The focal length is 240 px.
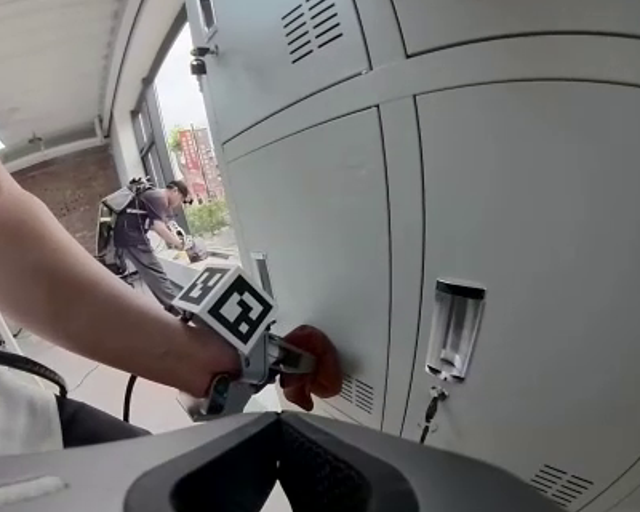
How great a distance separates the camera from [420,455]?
0.062m

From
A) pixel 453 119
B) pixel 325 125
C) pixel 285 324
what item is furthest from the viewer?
pixel 285 324

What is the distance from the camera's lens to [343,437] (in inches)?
2.92

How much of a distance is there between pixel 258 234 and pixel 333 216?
14.7cm

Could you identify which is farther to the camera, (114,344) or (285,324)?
(285,324)

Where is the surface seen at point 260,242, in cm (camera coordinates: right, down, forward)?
(-9.1, -2.2, 36.5)

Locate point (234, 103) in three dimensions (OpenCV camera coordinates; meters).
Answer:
(-0.110, -0.215, 0.299)

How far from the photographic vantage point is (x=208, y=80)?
31.8 centimetres

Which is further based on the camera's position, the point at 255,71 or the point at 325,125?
the point at 255,71

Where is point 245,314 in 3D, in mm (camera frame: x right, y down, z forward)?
(-71, 55, 219)

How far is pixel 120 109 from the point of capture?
2.724 meters

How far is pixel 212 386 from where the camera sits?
0.202 m

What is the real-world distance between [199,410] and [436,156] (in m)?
0.318

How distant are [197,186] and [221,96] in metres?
2.461

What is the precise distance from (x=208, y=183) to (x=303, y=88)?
2444mm

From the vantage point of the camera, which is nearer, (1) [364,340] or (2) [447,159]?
(2) [447,159]

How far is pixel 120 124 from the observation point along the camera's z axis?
9.170 feet

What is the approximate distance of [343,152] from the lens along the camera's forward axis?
226 mm

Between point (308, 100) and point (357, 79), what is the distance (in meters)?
0.059

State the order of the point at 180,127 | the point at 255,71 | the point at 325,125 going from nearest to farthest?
the point at 325,125, the point at 255,71, the point at 180,127

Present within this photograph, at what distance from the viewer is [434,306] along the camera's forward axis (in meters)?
0.210

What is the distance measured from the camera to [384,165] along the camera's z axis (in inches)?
8.04

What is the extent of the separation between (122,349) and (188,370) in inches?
2.59
